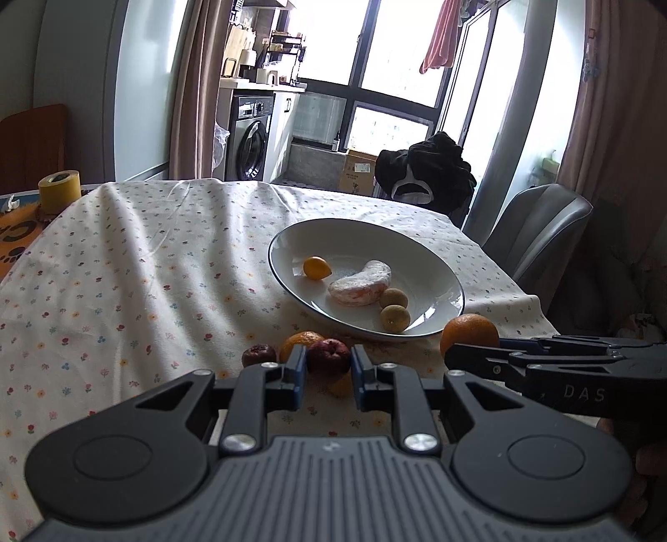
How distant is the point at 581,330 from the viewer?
3.404 feet

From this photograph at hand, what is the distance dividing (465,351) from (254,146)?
1981mm

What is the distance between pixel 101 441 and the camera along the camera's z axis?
0.049m

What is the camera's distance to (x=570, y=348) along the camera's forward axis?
0.519ft

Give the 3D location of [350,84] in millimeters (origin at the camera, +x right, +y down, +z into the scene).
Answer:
(186, -1758, 2413)

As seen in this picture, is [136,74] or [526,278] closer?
[136,74]

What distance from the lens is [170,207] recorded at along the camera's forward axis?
1.365 feet

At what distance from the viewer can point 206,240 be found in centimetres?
35.7

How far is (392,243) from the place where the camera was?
388mm

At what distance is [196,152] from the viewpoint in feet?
3.693

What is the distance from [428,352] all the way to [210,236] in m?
0.286

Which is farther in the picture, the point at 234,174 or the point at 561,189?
the point at 234,174

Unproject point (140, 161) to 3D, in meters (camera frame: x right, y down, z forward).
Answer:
(-0.674, -0.412, 0.897)

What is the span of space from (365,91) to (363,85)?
6.2 cm

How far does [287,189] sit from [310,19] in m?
2.737

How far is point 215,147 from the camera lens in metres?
1.407

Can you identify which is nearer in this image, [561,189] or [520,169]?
[561,189]

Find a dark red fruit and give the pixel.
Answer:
(328, 355)

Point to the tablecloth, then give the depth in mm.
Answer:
(125, 284), 257 mm
